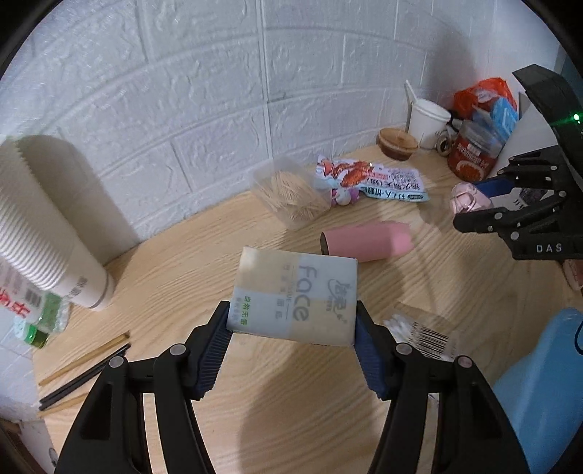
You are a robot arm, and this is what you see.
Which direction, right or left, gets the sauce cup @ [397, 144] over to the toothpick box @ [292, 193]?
Left.

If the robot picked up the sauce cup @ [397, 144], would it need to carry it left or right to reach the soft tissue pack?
Left.

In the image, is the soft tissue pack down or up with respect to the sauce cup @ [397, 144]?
Down.

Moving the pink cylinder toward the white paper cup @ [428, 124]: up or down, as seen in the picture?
Up.

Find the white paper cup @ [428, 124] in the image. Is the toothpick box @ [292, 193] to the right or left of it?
Left.

